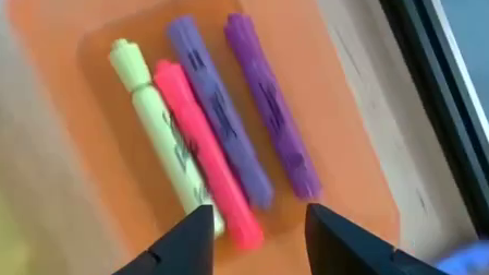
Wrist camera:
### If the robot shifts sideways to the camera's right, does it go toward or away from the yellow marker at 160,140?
away from

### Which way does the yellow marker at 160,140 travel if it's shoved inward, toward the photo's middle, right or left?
right

